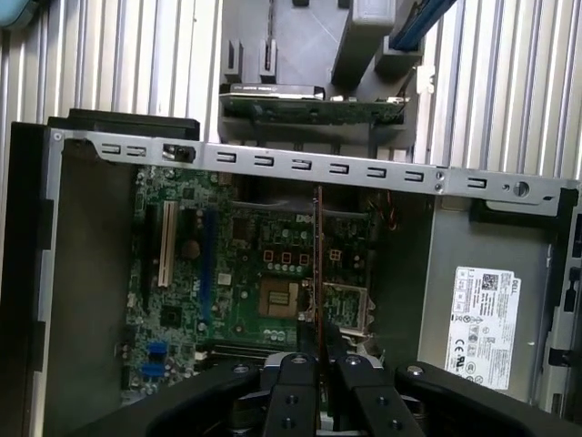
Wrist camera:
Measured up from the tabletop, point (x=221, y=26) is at 0.0 centimetres.
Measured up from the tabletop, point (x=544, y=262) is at 15.3 centimetres.
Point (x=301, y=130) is 0.0 centimetres above the tabletop.
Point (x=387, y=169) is 16.9 centimetres above the tabletop.
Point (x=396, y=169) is 16.9 centimetres above the tabletop.
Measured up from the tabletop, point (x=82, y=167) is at 9.5 centimetres.
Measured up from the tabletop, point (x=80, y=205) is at 9.4 centimetres.
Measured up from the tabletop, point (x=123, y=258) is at 2.0 centimetres.
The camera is 37.9 centimetres above the tabletop.
